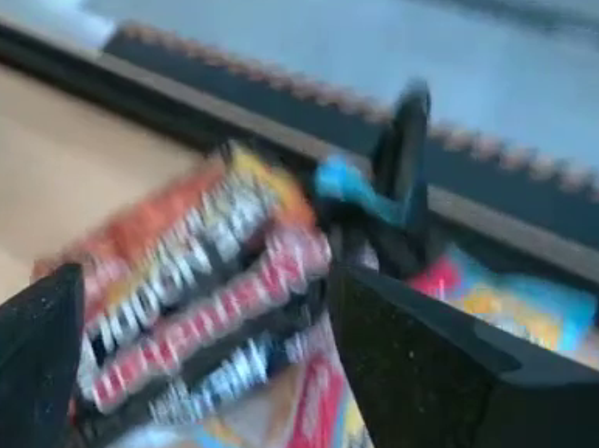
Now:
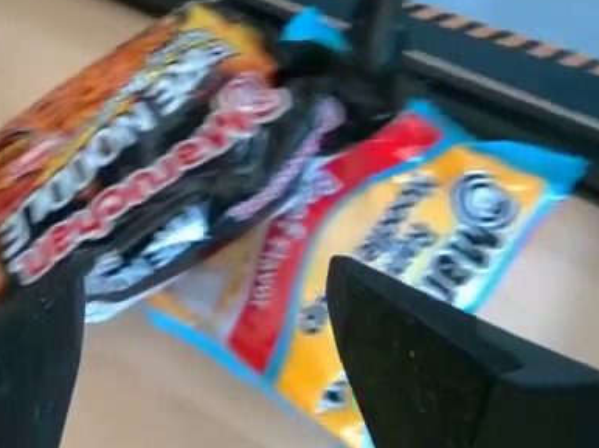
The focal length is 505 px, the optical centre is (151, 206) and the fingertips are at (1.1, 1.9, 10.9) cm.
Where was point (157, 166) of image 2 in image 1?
[215, 302]
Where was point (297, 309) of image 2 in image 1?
[341, 442]
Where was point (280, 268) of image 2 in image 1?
[323, 402]
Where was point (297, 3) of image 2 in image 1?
[327, 140]
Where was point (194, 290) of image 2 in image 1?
[247, 418]
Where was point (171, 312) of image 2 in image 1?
[222, 438]
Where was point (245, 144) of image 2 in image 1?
[296, 288]
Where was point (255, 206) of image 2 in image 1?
[302, 342]
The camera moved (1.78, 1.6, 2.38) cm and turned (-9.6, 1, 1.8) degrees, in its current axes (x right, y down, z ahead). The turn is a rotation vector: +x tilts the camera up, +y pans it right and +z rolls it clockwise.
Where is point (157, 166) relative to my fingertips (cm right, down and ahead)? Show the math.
Match in image 1: (215, 302)
Lens distortion: small
With the camera's turn undone = (215, 302) rotated by (9.6, -1, -1.8) degrees = (207, 214)
Shift in x = 207 − 157 = 50 px
Pixels from centre = 207 − 151 = 56 px
Depth = (focal length × move right − pixels from centre × move ahead) ÷ shift = (505 × 1.78 − 56 × 2.38) ÷ 50 = (898.9 − 133.28) ÷ 50 = 765.62 ÷ 50 = 15.3 cm
Right of the camera = (x − centre x) × depth ÷ focal length = (157 − 151) × 15.3 ÷ 505 = 0.2 cm
Down from the camera = (y − centre y) × depth ÷ focal length = (166 − 206) × 15.3 ÷ 505 = -1.2 cm
From the fingertips = (right, down, depth) − fingertips = (0.2, -1.2, 15.3) − (1.1, 1.9, 10.9) = (-0.9, -3.1, 4.4) cm
Would closing now pinch that exact spot? no
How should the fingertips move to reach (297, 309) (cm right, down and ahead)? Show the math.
Match in image 1: (341, 442)
Lens distortion: small
With the camera's turn undone = (341, 442) rotated by (9.6, -1, -1.8) degrees = (326, 339)
Shift in y = 339 − 309 = 30 px
Pixels from centre = 339 − 206 = 133 px
Depth = (focal length × move down − pixels from centre × move ahead) ÷ shift = (505 × 1.6 − 133 × 2.38) ÷ 30 = (808 − 316.54) ÷ 30 = 491.46 ÷ 30 = 16.4 cm
Right of the camera = (x − centre x) × depth ÷ focal length = (297 − 151) × 16.4 ÷ 505 = 4.7 cm
Down from the camera = (y − centre y) × depth ÷ focal length = (309 − 206) × 16.4 ÷ 505 = 3.3 cm
From the fingertips = (right, down, depth) − fingertips = (4.7, 3.3, 16.4) − (1.1, 1.9, 10.9) = (3.6, 1.4, 5.5) cm
Would closing now pinch that exact spot? no
